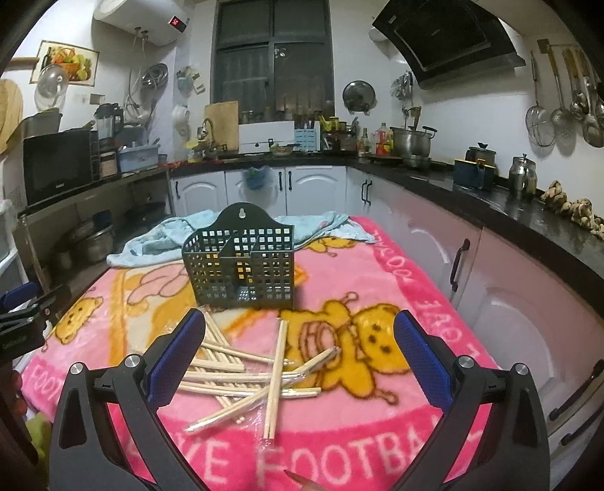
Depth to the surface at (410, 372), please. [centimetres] 23.8 cm
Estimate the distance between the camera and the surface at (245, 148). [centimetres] 190.2 cm
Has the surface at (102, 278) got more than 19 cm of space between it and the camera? yes
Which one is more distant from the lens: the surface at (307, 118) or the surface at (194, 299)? the surface at (307, 118)
